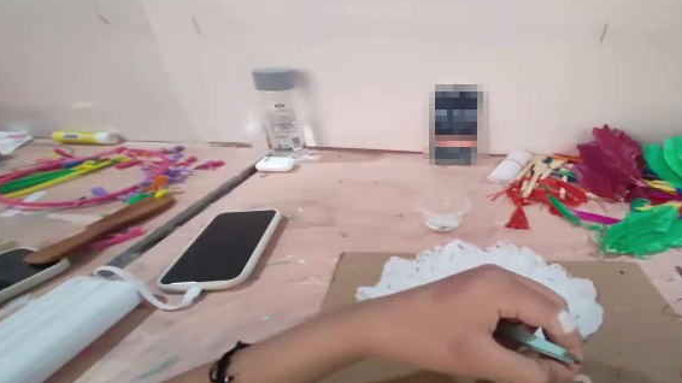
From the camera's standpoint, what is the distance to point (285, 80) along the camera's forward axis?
0.648 metres

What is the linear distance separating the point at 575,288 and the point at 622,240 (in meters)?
0.126

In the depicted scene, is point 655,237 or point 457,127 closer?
point 655,237

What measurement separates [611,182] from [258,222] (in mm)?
493

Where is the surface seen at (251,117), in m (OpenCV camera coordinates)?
(-0.148, -0.175, 0.732)

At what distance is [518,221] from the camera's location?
0.457 m

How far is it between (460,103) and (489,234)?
0.311 m

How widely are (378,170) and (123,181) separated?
1.230 ft

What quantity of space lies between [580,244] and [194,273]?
411 millimetres

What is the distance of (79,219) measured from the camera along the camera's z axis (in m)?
0.594

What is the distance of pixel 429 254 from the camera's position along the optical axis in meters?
0.413

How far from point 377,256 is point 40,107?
0.815m

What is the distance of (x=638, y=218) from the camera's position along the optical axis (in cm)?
40.5

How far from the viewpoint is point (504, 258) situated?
0.381 meters

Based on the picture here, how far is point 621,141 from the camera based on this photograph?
0.531m

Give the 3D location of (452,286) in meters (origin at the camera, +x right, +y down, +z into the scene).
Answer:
(0.064, 0.073, 0.217)

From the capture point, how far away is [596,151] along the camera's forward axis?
545 millimetres

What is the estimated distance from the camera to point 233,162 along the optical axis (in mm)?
739

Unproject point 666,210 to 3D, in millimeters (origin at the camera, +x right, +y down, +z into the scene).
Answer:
(405, 35, 401)
